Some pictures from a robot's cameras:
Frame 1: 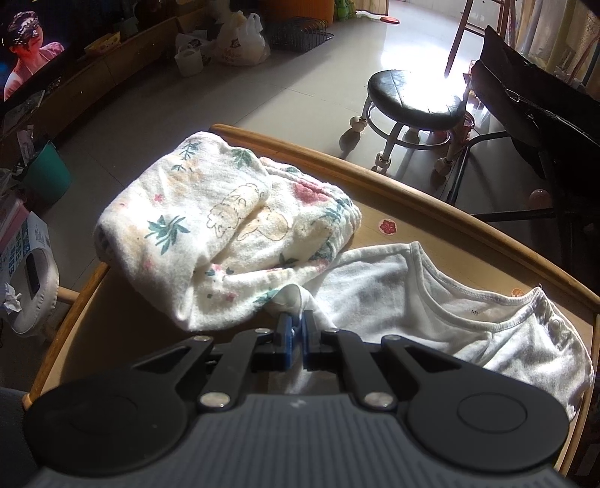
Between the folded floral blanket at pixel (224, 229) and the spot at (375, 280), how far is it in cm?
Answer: approximately 11.0 cm
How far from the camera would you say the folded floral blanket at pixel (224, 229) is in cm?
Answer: approximately 16.2 cm
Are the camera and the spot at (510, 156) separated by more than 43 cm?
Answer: yep
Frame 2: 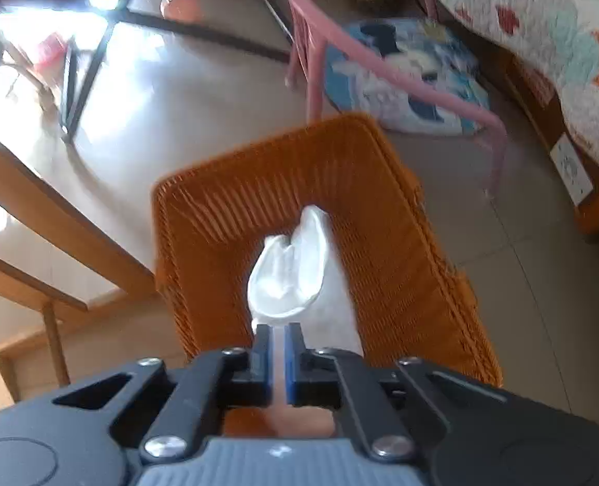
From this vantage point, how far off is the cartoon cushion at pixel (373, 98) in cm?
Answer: approximately 50.2 cm
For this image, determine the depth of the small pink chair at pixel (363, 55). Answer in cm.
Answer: approximately 34.4 cm
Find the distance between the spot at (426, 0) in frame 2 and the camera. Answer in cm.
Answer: approximately 57.4 cm
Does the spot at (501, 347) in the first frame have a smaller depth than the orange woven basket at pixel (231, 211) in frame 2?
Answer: yep
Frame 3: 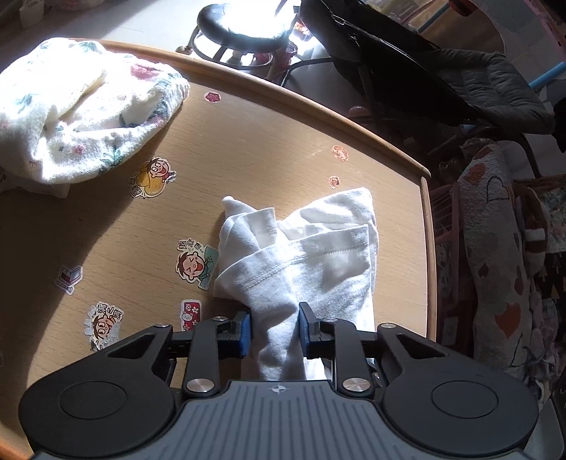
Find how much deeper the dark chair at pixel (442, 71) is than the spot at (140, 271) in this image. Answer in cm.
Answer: approximately 52.9 cm
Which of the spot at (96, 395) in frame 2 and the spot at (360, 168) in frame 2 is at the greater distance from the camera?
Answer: the spot at (360, 168) in frame 2
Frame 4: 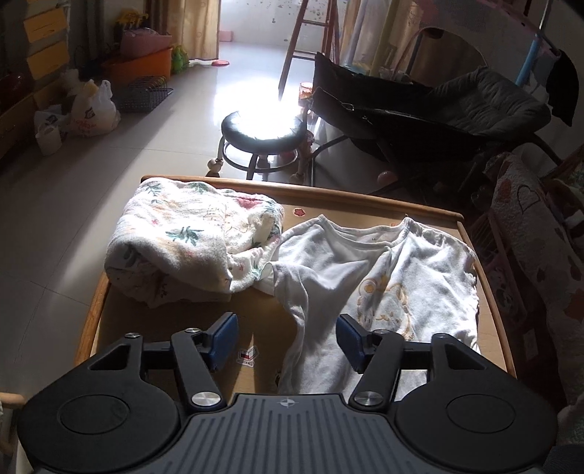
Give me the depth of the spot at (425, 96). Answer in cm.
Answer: approximately 93.9 cm
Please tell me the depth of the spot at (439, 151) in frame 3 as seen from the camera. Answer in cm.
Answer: approximately 107.2 cm
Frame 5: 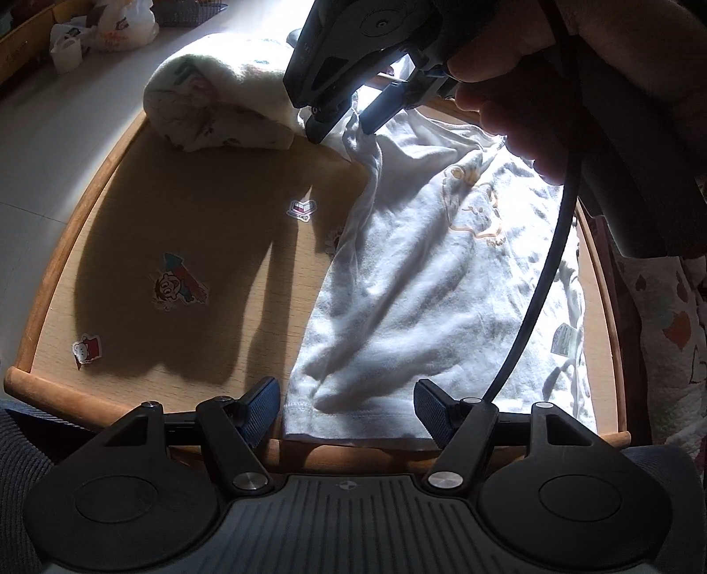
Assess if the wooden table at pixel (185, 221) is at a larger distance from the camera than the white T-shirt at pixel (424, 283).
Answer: nope
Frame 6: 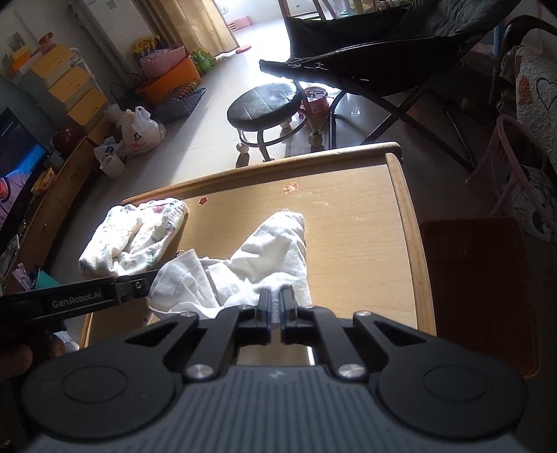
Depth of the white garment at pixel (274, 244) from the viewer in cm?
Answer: approximately 25.1 cm
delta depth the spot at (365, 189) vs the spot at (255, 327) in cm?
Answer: approximately 19.9 cm
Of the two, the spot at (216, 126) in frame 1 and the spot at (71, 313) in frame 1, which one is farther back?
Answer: the spot at (216, 126) in frame 1
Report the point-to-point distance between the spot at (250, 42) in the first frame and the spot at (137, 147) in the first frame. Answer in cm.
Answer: approximately 79.7 cm
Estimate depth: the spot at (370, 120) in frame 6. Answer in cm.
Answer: approximately 102.1 cm
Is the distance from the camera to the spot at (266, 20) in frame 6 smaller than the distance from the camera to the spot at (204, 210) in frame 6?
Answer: nope
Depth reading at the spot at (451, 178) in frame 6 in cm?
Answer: approximately 73.4 cm
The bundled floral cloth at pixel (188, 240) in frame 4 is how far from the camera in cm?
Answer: approximately 20.9 cm
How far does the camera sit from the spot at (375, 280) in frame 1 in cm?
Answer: approximately 19.6 cm
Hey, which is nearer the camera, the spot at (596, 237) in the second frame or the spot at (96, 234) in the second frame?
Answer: the spot at (96, 234) in the second frame
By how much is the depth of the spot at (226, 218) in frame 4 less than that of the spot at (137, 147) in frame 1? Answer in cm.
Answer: 72.7 cm
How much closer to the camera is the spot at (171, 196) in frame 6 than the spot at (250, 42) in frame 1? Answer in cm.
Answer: 74.3 cm
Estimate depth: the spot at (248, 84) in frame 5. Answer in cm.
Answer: approximately 16.3 cm
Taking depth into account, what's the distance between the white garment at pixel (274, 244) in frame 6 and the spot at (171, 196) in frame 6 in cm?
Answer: approximately 24.6 cm
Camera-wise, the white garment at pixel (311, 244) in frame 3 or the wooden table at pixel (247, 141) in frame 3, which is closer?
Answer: the white garment
